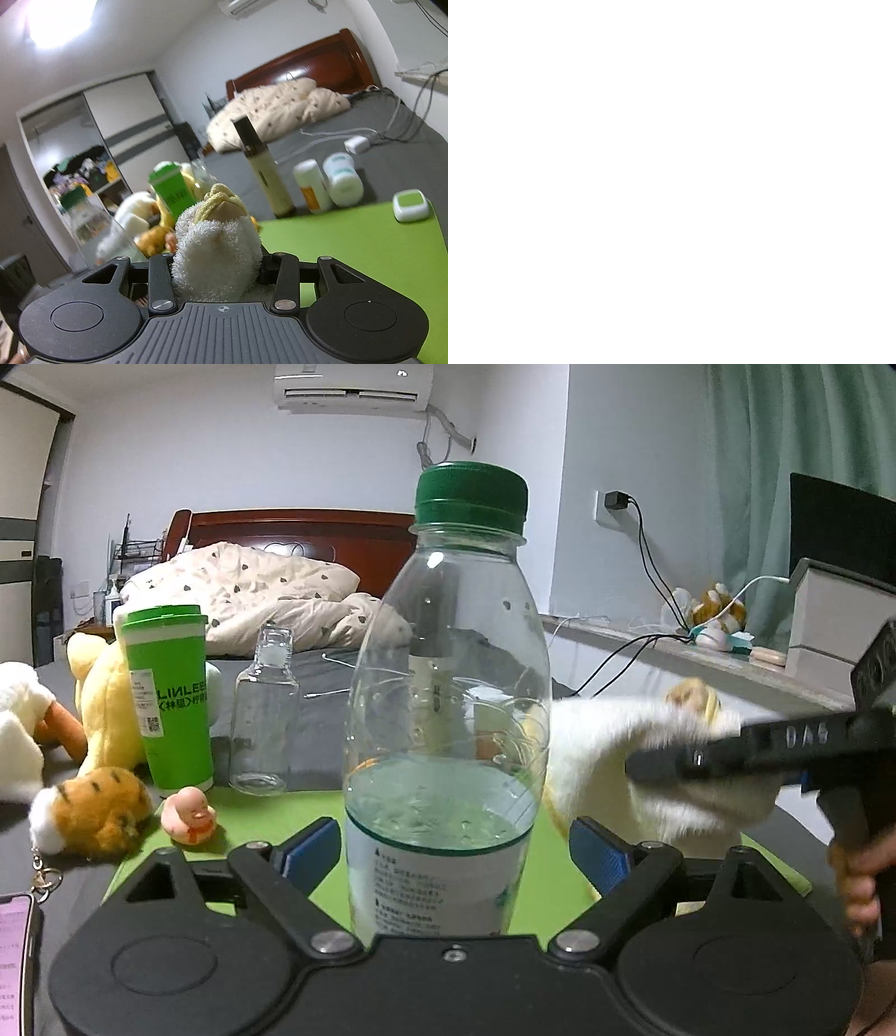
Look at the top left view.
less depth (the white jar at (343,179) vs point (53,172)): the white jar at (343,179)
true distance the white jar at (343,179) to point (223,85): 7.9 feet
point (122,197) ↔ point (207,86) distance: 5.9 feet
viewer distance to point (207,86): 8.1 feet
sensor-to-point (227,91) distance: 7.3 feet
point (223,85) depth value: 7.6 feet
point (103,69) depth: 6.5 feet
